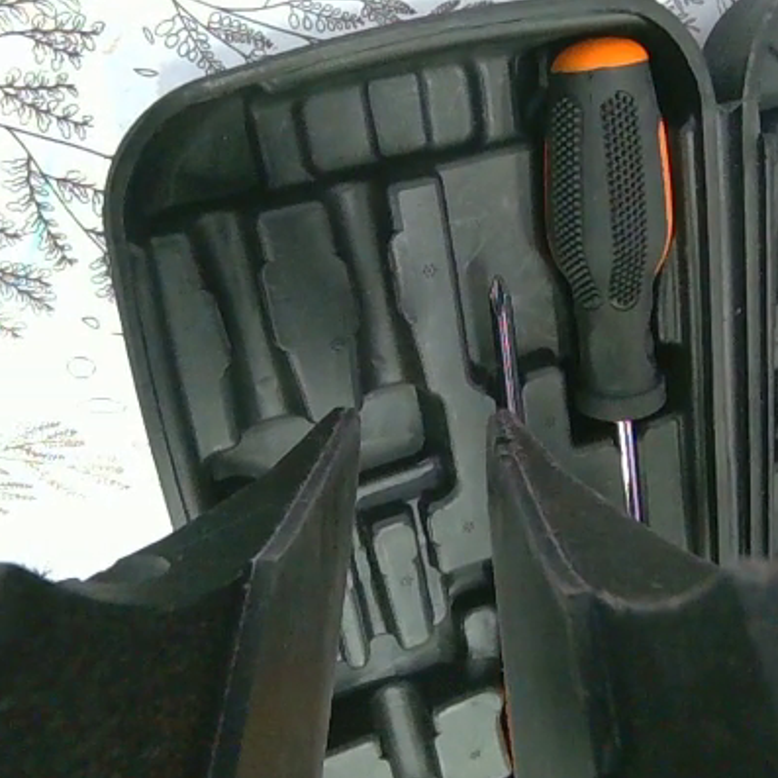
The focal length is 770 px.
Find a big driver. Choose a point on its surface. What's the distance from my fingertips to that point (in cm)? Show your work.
Where the fingertips would meet: pixel (418, 428), depth ≈ 14.9 cm
Big driver: pixel (606, 234), depth ≈ 18.0 cm
Ahead = object depth - fingertip depth = 18.0 - 14.9 = 3.1 cm
Right of the fingertips ≈ 4.3 cm
Down from the fingertips ≈ -4.2 cm
Straight-line distance = √(ahead² + right² + down²) = √(3.1² + 4.3² + (-4.2)²) = 6.8 cm
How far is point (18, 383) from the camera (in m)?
0.18
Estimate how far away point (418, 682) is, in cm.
22.8
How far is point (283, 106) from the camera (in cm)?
17.1
